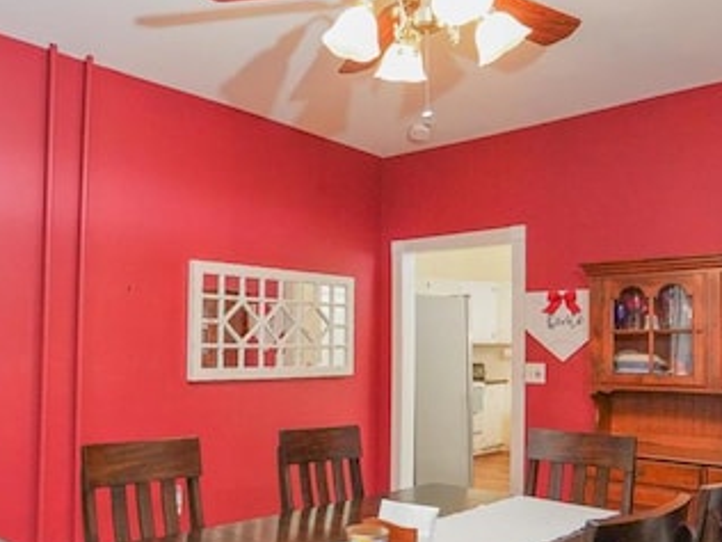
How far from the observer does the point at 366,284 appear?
15.5 feet

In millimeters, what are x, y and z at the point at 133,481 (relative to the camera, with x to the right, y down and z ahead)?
(-703, 649, 2017)

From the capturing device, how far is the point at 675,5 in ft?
9.62

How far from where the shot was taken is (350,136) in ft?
14.6

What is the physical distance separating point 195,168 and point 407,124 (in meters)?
1.31

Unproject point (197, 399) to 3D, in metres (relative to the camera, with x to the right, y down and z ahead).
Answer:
(-0.88, 0.69, 3.58)

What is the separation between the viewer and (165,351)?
135 inches

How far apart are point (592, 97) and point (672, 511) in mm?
2991

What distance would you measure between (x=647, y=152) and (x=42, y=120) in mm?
3015

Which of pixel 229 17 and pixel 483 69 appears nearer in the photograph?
pixel 229 17

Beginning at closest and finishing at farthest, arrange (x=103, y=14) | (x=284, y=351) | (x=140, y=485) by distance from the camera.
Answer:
(x=140, y=485) → (x=103, y=14) → (x=284, y=351)

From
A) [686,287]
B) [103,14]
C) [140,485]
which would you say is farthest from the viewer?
[686,287]

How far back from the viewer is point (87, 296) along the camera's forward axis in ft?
10.2

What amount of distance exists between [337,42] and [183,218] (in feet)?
6.47

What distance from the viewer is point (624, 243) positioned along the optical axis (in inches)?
155

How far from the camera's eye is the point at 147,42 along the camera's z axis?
3.03m

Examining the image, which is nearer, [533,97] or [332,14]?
[332,14]

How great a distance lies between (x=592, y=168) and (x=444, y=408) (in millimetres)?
2439

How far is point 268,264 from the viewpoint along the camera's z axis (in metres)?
4.06

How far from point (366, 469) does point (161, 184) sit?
2.35m

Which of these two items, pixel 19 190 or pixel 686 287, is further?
pixel 686 287

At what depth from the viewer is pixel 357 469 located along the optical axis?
2.67 m

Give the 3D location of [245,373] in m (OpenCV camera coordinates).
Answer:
(-0.66, 0.58, 3.84)
